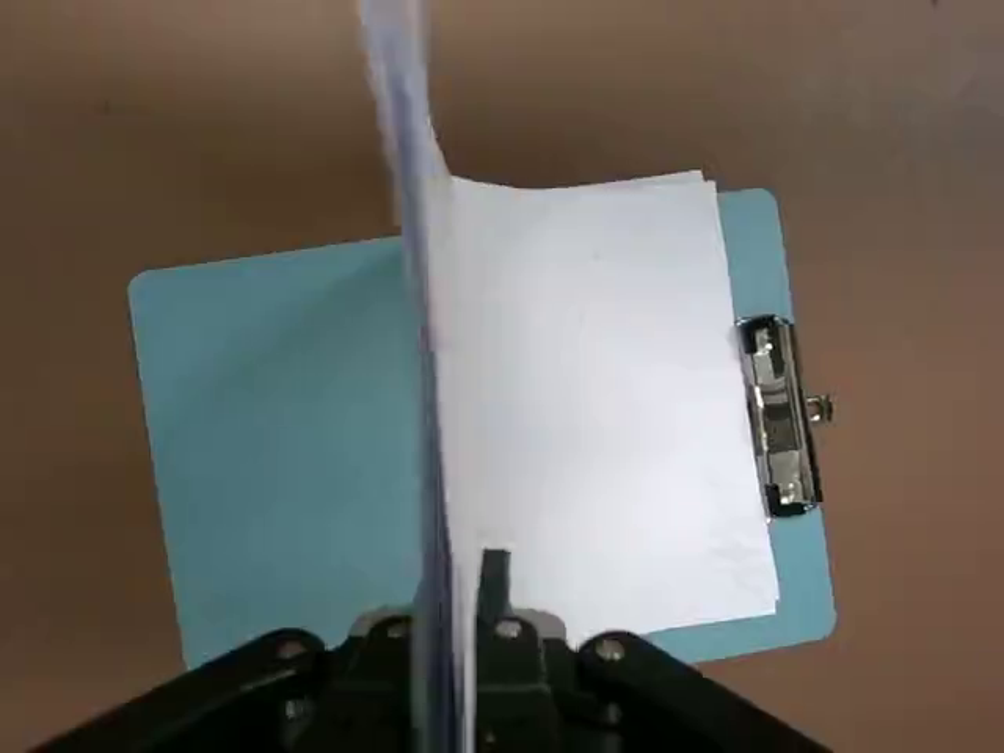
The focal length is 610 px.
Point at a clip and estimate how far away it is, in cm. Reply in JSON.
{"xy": [777, 416], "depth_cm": 29.0}
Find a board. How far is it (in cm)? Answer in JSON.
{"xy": [269, 422], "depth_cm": 27.8}
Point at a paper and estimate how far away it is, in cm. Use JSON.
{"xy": [596, 391], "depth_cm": 28.5}
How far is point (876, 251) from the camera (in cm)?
29.7
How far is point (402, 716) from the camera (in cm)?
9.3
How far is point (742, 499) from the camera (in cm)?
28.8
